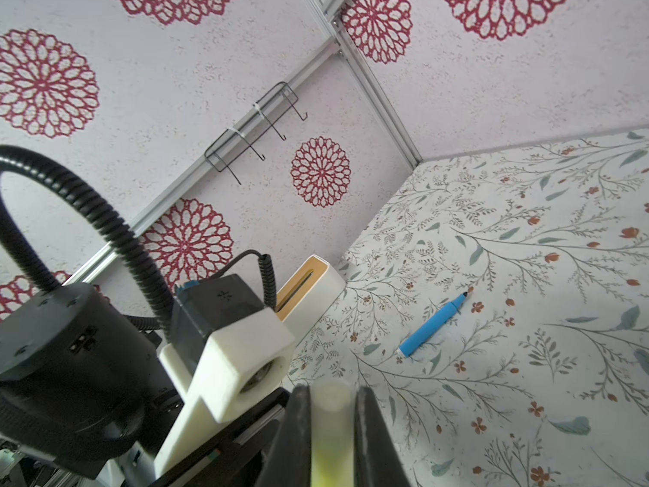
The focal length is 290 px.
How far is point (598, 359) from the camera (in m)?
0.262
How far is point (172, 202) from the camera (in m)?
0.605
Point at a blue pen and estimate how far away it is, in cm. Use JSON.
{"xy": [447, 311], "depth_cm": 39.4}
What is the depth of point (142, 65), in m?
0.580
